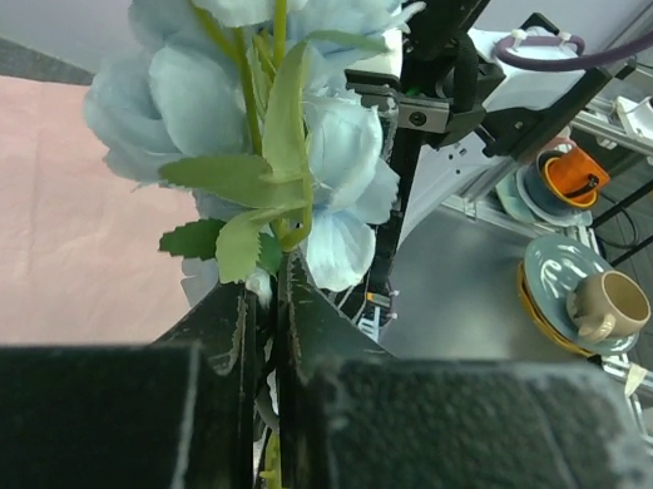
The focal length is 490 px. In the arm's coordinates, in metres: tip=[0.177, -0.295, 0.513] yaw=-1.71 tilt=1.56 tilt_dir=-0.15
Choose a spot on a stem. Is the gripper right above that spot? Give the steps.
Stem: pixel (247, 84)
Going straight down, the gripper lands at: (150, 488)
Error right in the image ≈ -0.020 m, after correcting for the viewing angle (in raw pixels, the point is right of the landing spot)
Error up in the image ≈ 0.011 m
Image right, in the arm's axes = (cos(yaw), sin(yaw)) = (cos(-1.71), sin(-1.71)) = (-0.139, -0.990)
Image up, in the arm's axes = (-sin(yaw), cos(yaw)) = (0.990, -0.139)
Move = error right × image right + error up × image up = -0.020 × (-0.139, -0.990) + 0.011 × (0.990, -0.139) = (0.014, 0.018) m
Target = tip + move = (0.177, -0.295) + (0.014, 0.018) = (0.191, -0.277) m
Distance to move = √(0.014² + 0.018²) = 0.023 m
Lined up (within 0.02 m)? 0.023 ≥ 0.02, so no
